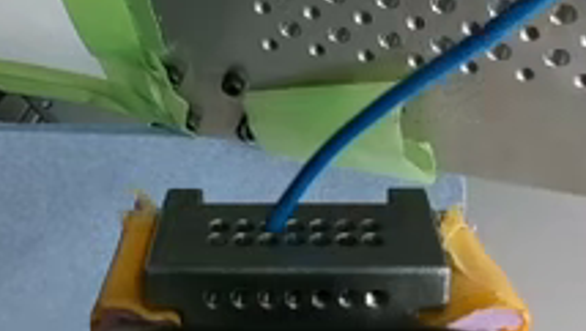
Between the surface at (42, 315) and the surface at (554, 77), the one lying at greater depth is the surface at (42, 315).
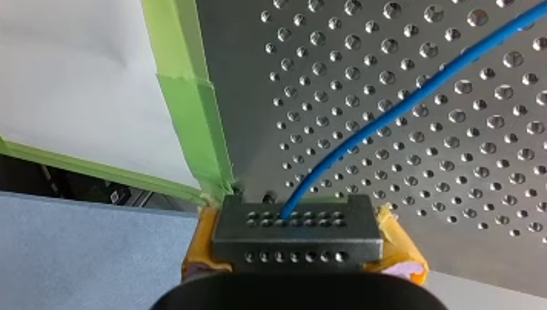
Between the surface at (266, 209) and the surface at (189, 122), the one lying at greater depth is the surface at (189, 122).
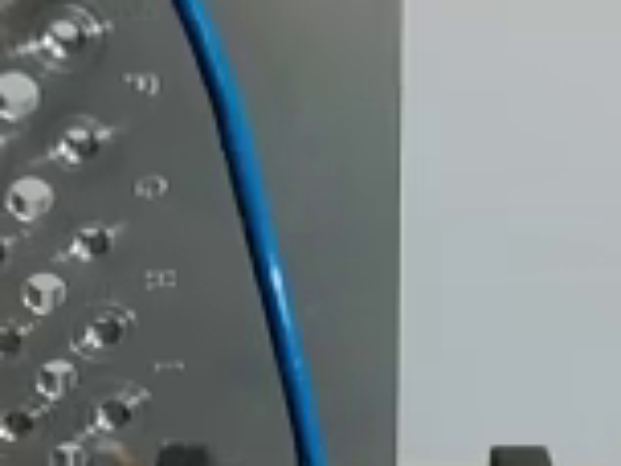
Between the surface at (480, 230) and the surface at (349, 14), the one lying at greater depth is the surface at (480, 230).
